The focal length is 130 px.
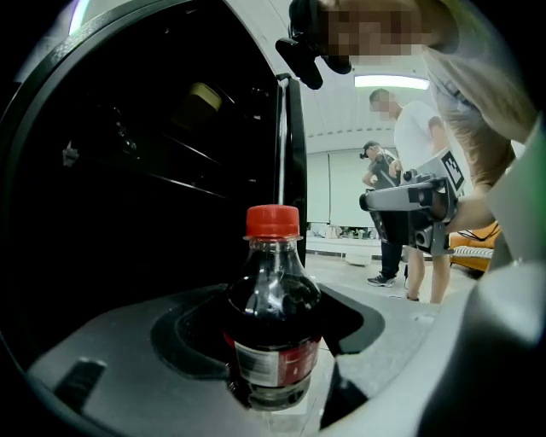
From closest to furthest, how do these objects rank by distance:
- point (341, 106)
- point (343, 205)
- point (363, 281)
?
point (363, 281) < point (341, 106) < point (343, 205)

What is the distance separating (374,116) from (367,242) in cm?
261.4

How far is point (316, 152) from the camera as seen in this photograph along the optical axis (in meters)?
3.10

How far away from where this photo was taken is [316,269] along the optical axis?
1.64 meters

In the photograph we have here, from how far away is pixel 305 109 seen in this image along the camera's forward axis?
209.8cm

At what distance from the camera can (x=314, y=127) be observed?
8.461ft

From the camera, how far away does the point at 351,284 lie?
1052 millimetres

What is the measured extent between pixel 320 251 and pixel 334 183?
171.6 cm

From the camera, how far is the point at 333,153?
297.9 centimetres

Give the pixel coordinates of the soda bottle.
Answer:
(274, 306)

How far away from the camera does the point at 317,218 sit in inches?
122.60

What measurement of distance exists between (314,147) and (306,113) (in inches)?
40.47

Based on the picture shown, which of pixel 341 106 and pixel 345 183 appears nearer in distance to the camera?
pixel 341 106

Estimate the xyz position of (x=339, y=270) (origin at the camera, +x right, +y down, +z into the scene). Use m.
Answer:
(0.876, 0.694, 1.503)

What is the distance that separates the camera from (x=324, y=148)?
295.7 centimetres

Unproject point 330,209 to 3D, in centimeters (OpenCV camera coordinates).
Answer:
(141.3, -21.0, 294.6)

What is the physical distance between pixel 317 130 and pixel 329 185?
1409 millimetres

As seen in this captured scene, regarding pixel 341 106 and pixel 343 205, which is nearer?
pixel 341 106
